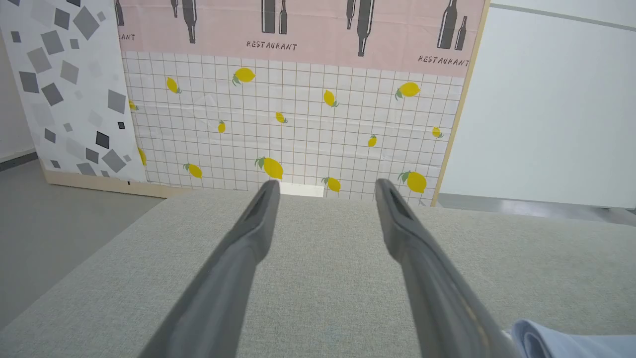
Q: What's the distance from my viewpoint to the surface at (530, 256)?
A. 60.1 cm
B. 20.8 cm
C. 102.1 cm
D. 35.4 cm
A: D. 35.4 cm
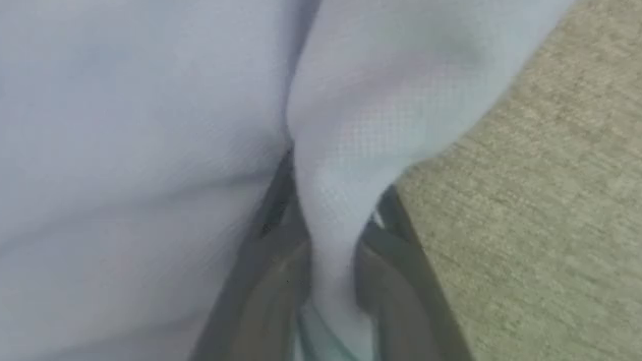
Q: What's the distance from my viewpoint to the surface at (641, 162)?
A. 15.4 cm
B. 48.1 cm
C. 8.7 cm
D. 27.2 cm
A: C. 8.7 cm
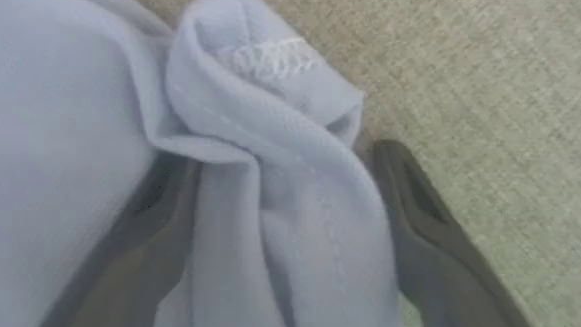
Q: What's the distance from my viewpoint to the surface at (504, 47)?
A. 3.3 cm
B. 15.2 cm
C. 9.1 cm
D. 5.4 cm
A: C. 9.1 cm
